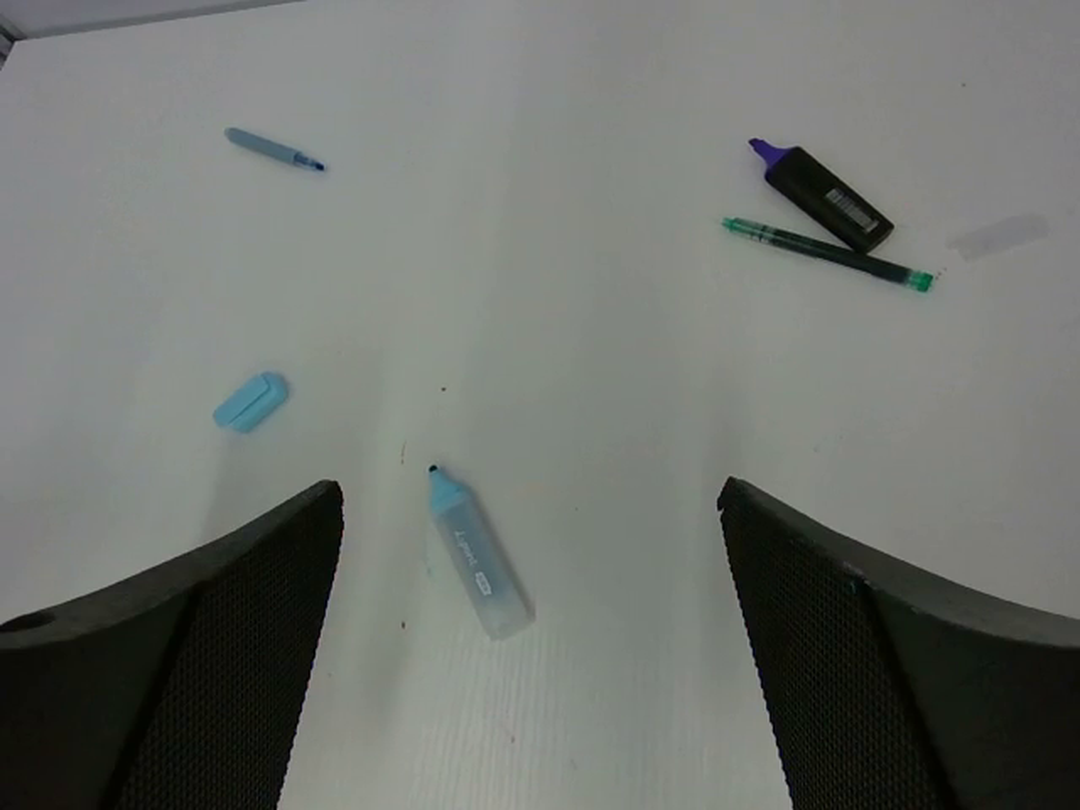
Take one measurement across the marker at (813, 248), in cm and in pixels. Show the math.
True size ≈ 11.5 cm
Edge pixels: (722, 221), (931, 284)
Apparent size = √((931 - 722)² + (284 - 221)²) = 218 px
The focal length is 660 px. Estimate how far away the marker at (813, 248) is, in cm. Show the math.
Distance from the camera = focal length × true size / apparent size = 660 × 11.5 / 218 = 34.8 cm
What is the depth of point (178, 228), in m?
0.507
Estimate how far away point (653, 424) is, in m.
0.360
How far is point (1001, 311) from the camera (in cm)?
33.4
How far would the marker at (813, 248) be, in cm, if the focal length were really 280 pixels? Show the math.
Distance from the camera = focal length × true size / apparent size = 280 × 11.5 / 218 = 14.8 cm
